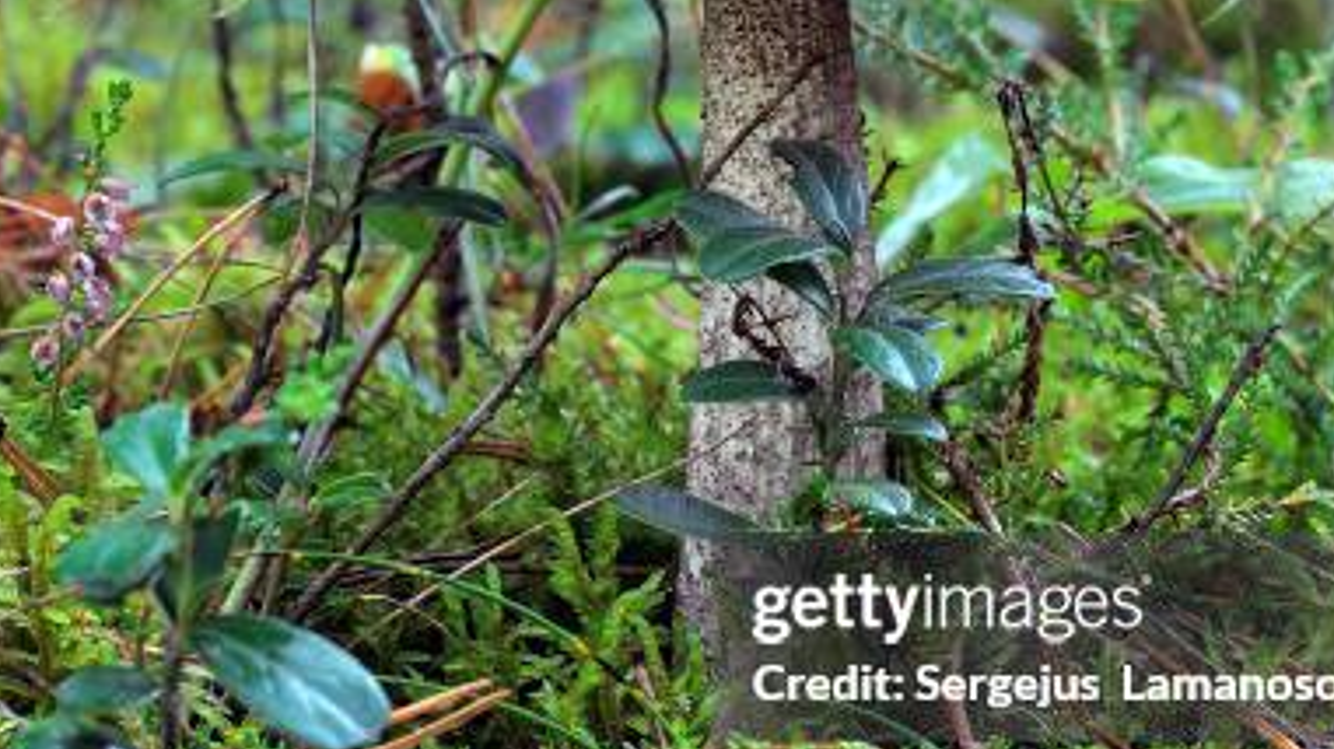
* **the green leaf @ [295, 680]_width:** 1.0 cm
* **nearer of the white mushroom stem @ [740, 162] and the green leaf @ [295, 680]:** the green leaf
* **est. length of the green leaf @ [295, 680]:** 2.1 cm
